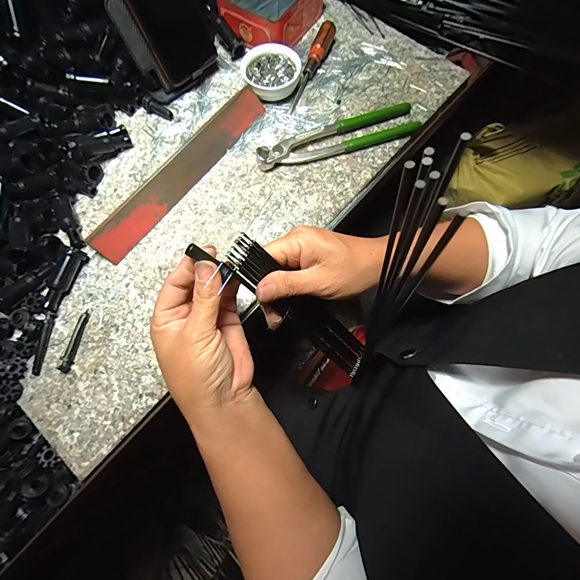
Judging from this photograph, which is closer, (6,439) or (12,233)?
(6,439)

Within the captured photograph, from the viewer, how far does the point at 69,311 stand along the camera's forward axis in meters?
0.322

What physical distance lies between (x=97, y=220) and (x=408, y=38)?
479 mm

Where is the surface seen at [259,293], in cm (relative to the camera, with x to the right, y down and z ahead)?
(-2.3, 0.3, 23.9)

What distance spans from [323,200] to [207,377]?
23.7 centimetres

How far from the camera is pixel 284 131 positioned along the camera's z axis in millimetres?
387

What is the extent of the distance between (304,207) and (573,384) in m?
0.273

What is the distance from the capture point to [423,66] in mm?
418

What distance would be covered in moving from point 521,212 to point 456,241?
0.279ft

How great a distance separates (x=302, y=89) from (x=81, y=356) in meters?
0.407

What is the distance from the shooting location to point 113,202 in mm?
360

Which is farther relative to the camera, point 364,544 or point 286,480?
point 286,480

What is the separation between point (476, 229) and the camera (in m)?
0.300

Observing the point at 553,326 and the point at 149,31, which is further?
the point at 149,31

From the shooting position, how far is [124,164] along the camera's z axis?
376 millimetres

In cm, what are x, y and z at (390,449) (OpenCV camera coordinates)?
(7.0, 11.0, 21.6)

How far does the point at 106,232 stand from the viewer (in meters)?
0.325

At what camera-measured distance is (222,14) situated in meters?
0.407

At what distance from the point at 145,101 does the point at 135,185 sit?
4.41 inches

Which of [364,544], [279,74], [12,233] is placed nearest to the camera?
[364,544]

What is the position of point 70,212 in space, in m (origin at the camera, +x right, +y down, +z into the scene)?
(-0.244, -0.086, 0.347)

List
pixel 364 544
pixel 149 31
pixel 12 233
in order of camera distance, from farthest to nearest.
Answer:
pixel 149 31
pixel 12 233
pixel 364 544

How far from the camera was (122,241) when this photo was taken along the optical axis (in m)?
0.335
